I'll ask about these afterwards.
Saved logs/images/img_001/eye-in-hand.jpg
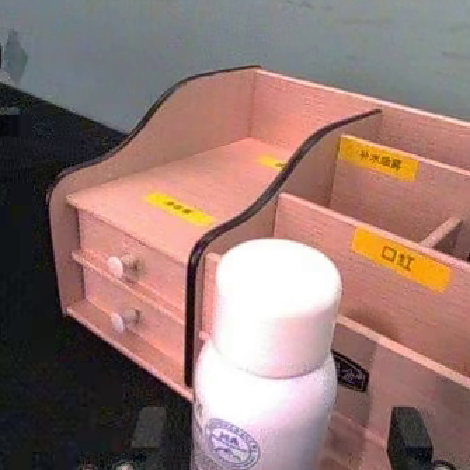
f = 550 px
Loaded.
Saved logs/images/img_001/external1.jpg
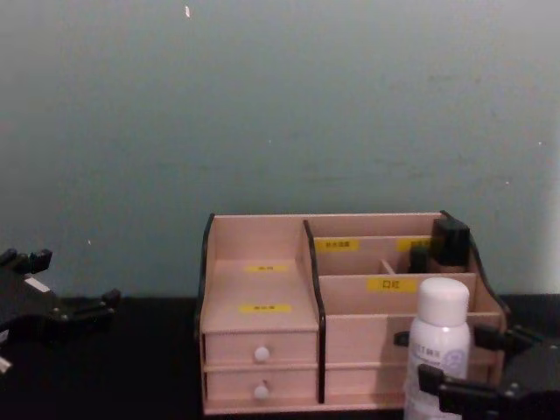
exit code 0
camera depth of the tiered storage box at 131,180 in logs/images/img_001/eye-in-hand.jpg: 34.7 cm
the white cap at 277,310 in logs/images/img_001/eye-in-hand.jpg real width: 3.2 cm
